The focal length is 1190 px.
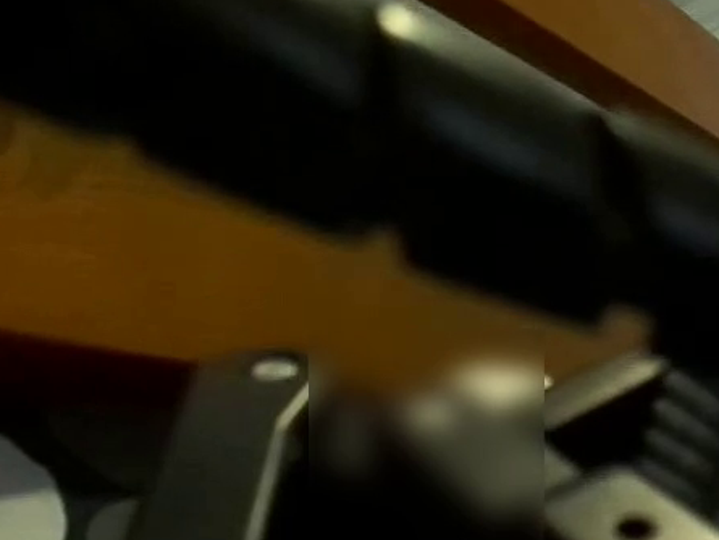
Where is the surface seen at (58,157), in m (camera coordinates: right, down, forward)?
(-0.054, -0.021, 0.236)

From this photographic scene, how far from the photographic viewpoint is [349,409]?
0.384 ft

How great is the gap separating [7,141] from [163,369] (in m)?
0.050

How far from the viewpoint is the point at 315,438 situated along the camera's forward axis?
0.373 ft

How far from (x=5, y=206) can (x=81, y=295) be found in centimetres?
2.0

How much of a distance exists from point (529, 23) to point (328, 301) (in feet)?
0.605

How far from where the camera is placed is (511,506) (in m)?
0.104

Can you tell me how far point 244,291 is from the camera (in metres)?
0.258

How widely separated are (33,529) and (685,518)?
15.1cm

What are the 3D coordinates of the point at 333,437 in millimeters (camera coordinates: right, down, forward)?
(-2, 15, 113)

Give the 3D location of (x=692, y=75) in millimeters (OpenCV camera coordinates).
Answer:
(150, -89, 522)

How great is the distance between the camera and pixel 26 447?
0.227 meters

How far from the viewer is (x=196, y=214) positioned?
255mm

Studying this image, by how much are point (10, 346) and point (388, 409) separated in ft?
0.392

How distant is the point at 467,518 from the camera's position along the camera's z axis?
0.105 metres

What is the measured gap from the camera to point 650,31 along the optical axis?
19.66 inches

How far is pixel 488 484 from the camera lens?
0.352 ft
